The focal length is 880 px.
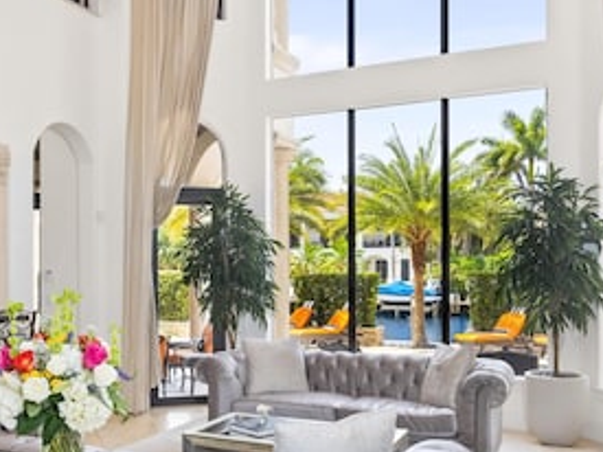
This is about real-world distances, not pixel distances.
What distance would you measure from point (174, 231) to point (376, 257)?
2.43m

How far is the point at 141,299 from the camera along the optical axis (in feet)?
26.8

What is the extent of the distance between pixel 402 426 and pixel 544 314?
154 cm

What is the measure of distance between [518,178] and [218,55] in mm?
3310

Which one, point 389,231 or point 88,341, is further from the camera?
point 389,231

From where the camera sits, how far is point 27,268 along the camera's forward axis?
25.2ft

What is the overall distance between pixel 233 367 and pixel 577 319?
8.64ft

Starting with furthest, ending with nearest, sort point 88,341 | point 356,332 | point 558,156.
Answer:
point 356,332 > point 558,156 > point 88,341

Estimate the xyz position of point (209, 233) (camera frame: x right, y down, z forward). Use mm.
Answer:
(-875, 67, 8238)

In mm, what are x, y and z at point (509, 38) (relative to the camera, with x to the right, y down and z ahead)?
(1840, -1673, 7847)

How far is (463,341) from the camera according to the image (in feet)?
26.7

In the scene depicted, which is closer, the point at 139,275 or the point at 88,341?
the point at 88,341

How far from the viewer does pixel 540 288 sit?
22.2 feet

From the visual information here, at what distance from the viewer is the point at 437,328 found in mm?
8314

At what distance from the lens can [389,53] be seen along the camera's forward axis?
27.9ft

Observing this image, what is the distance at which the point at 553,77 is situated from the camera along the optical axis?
751 centimetres

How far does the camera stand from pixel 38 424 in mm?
3086

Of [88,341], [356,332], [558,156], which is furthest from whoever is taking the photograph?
[356,332]

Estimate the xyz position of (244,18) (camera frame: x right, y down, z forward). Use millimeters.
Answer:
(-600, -2168, 9024)

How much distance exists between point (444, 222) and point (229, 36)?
2.91 m

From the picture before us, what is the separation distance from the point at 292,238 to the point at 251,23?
2.28 m

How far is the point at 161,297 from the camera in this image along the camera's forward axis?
909 centimetres

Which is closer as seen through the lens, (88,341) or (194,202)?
(88,341)
